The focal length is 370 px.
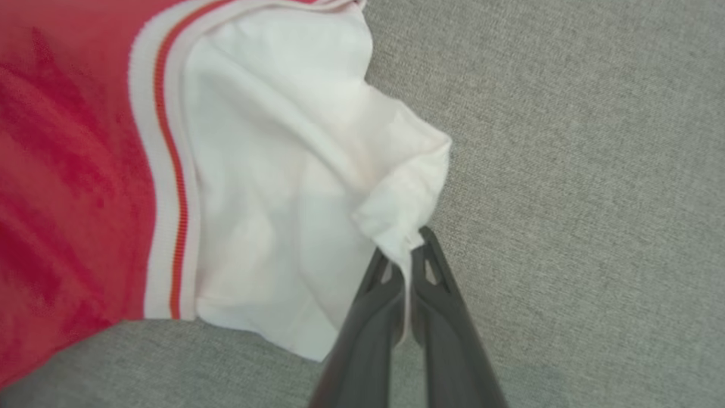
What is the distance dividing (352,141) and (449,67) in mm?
51

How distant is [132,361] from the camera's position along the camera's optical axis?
0.449 feet

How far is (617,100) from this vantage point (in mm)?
147

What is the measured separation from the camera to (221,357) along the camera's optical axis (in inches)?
5.44

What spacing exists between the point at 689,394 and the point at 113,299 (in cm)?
23.0

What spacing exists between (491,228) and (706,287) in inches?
3.95

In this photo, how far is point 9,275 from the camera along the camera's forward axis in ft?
0.430

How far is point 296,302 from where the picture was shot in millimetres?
133

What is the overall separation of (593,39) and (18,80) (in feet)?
0.720

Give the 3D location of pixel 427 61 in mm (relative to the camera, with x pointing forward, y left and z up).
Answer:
(144, -25, 56)

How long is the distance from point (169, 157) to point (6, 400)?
0.339 feet

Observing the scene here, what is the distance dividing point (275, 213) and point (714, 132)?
189mm

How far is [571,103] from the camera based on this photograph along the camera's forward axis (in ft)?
0.478

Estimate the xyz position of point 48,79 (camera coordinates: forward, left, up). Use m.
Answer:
(0.135, 0.110, 0.044)

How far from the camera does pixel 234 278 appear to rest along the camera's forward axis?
0.446 feet

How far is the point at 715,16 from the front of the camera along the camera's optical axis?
153mm

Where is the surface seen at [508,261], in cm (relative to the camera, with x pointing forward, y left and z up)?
(14.2, -5.7, -2.2)

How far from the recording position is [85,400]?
0.135 meters
